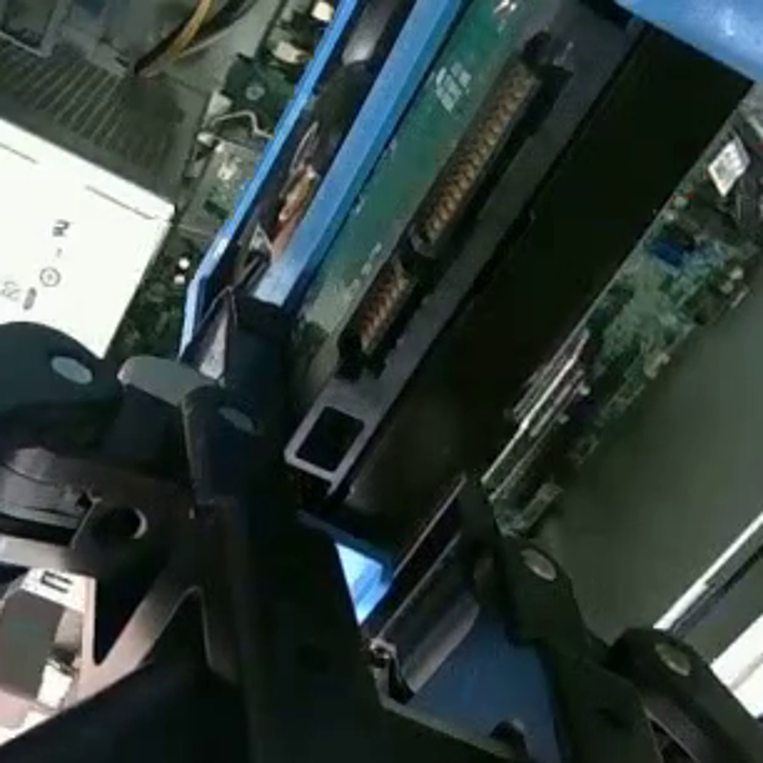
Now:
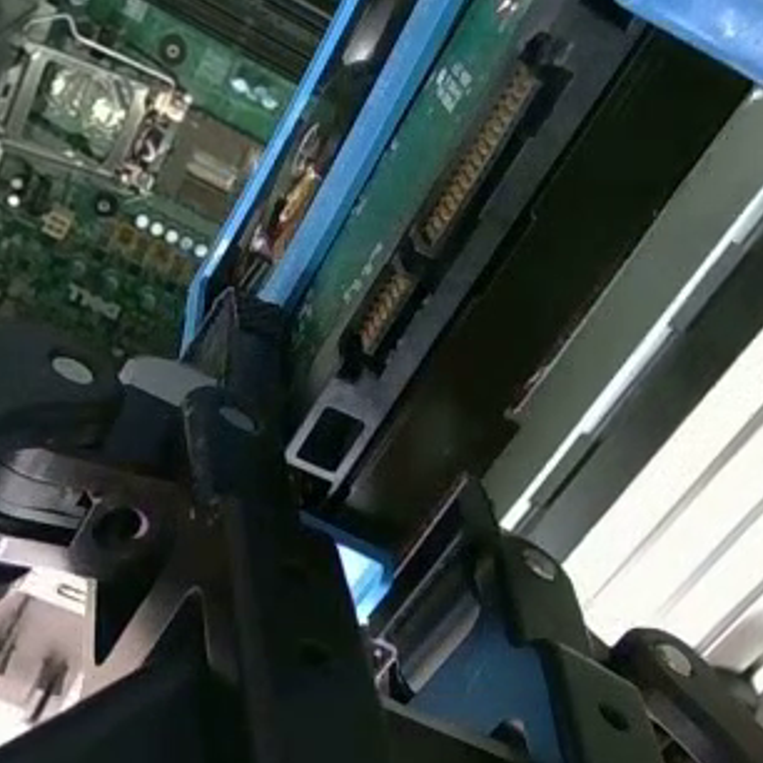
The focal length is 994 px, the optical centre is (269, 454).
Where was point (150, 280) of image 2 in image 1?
hidden
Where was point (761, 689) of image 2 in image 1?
out of view
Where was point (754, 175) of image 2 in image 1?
out of view
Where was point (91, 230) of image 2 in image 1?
hidden
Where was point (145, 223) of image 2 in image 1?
hidden
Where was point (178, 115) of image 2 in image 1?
hidden
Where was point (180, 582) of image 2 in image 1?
on the gripper
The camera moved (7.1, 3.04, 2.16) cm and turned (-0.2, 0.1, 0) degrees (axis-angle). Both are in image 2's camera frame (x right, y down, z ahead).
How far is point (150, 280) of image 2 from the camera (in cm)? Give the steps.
In image 1: hidden, so can't triangulate
Depth ≈ 46.8 cm
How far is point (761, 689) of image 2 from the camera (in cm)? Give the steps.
In image 1: out of view, so can't triangulate
Depth ≈ 62.4 cm
